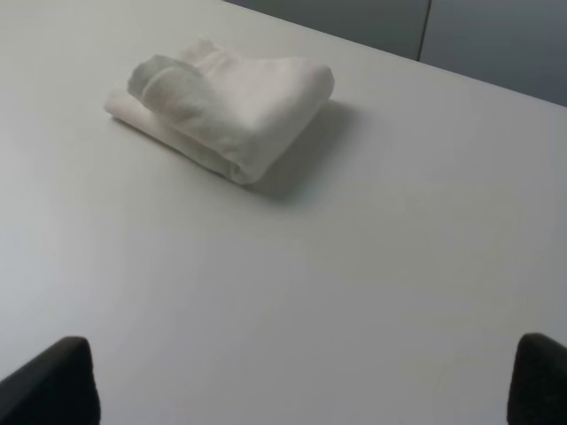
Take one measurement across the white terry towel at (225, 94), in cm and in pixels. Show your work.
Physical span ≈ 15.6 cm
Opposite edges: (157, 56), (298, 134)
Apparent span = √((298 − 157)² + (134 − 56)²) = 161 px
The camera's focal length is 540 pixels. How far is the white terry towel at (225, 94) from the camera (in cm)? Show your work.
Distance from the camera = focal length × physical span / apparent span = 540 × 15.6 / 161 = 52.3 cm
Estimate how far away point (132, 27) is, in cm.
69.6
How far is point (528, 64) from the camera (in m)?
0.710
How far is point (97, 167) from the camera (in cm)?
53.0
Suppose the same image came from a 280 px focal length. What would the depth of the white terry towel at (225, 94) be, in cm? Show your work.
Distance from the camera = focal length × physical span / apparent span = 280 × 15.6 / 161 = 27.1 cm
